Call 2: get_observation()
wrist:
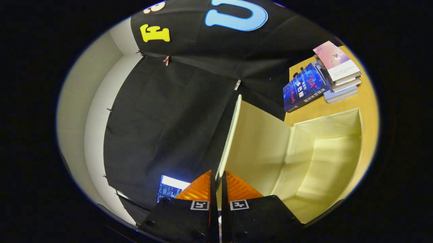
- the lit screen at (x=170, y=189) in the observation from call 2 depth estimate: 60.6 cm
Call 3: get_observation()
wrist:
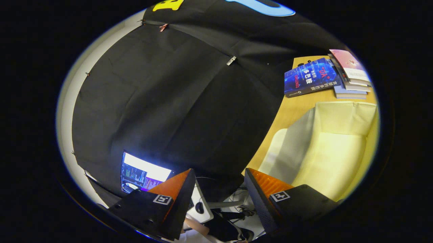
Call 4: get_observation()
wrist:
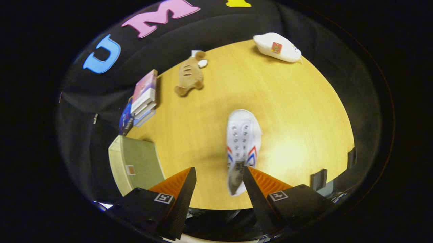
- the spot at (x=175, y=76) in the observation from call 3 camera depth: 67.6 cm
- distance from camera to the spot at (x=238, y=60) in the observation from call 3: 77.3 cm
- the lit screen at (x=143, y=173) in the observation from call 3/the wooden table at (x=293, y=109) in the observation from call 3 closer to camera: The wooden table
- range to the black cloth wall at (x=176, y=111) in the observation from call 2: 89.6 cm
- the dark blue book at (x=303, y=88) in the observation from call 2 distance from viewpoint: 37.0 cm
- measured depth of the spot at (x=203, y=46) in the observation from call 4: 49.7 cm
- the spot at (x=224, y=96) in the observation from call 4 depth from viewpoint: 35.8 cm
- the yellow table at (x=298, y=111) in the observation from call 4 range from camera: 25.6 cm
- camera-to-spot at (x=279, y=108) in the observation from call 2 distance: 96.9 cm
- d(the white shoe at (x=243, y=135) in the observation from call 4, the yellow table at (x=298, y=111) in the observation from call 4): 18.1 cm
